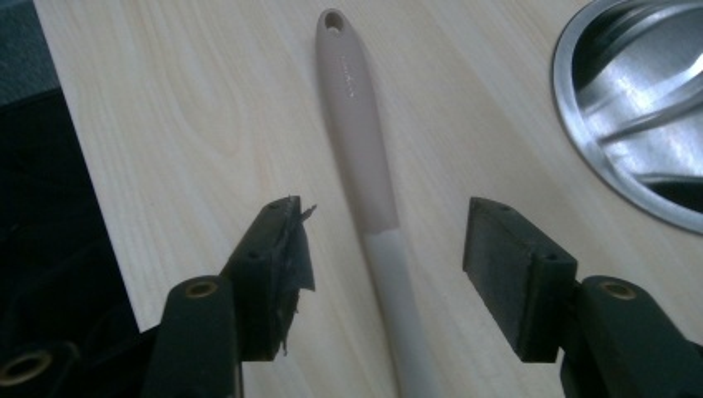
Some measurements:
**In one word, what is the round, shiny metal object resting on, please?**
Table

**What distance is the utensil handle located at x=362, y=158 from the camera at? Use centimeters.**
17 centimeters

**Please report the distance between the lens and the spot at x=239, y=105. Use centimeters.**
18 centimeters

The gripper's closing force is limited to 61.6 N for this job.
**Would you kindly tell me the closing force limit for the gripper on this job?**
The closing force limit is 61.6 N.

**closer one? the spot at x=155, y=115 / the spot at x=108, y=284**
The spot at x=155, y=115

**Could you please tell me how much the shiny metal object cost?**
Can't tell from the photo

**Along the viewing direction, how far away is the spot at x=659, y=209? Use centimeters.**
16 centimeters

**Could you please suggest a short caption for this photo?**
Long utensil between gripper jaws

